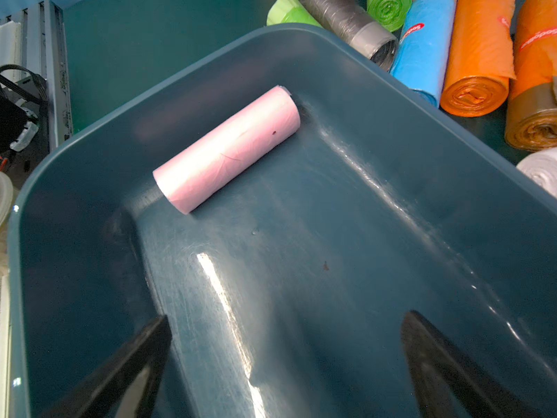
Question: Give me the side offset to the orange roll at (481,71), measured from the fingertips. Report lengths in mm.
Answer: 162 mm right.

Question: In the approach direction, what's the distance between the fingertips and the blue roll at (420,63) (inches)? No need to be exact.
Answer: 7 in.

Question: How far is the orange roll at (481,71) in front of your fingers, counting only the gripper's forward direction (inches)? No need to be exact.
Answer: 6 in.

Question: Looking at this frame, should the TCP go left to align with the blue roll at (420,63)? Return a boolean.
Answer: False

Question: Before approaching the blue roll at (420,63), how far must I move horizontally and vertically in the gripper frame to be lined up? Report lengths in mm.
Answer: 120 mm right and 95 mm up.

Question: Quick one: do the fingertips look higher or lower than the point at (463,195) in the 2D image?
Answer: Lower.

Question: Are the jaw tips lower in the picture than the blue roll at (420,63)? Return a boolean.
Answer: True.

